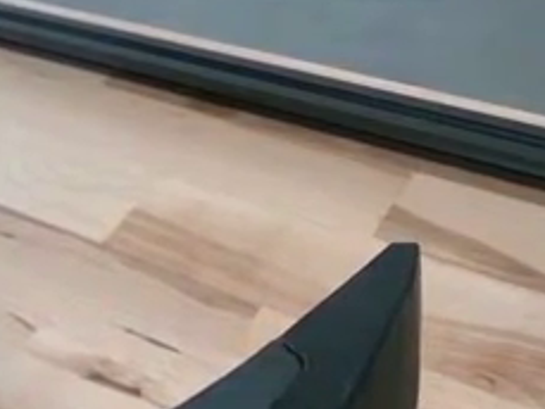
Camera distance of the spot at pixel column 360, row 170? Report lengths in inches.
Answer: ~14.2 in
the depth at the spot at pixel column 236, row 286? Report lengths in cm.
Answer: ~33.9 cm
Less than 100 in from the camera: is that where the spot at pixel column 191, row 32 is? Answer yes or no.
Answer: yes
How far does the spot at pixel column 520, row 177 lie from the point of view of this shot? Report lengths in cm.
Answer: ~33.0 cm
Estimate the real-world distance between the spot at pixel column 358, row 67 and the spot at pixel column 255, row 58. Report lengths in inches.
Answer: ~53.6 in
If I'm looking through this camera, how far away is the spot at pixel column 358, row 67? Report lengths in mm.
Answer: ~1741 mm
